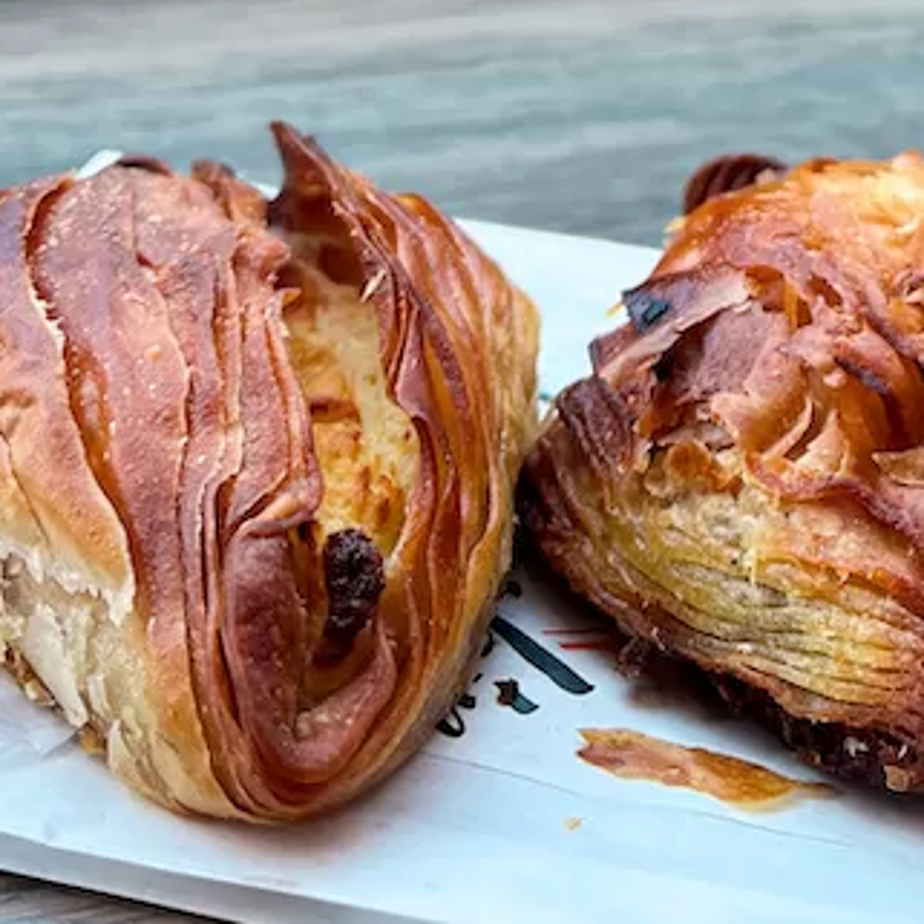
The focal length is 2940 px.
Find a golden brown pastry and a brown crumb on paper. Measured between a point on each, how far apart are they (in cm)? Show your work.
Golden brown pastry: pixel (841, 462), depth ≈ 31.9 cm
Brown crumb on paper: pixel (689, 770), depth ≈ 31.6 cm
Gap across the image ≈ 3.7 cm
Depth gap = 31.9 − 31.6 = 0.3 cm
Straight-line distance = √(gap across the image² + depth gap²) = √(3.7² + 0.3²) = 3.7 cm
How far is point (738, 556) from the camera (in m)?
0.319
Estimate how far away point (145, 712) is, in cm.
29.9
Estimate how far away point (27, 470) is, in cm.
31.3
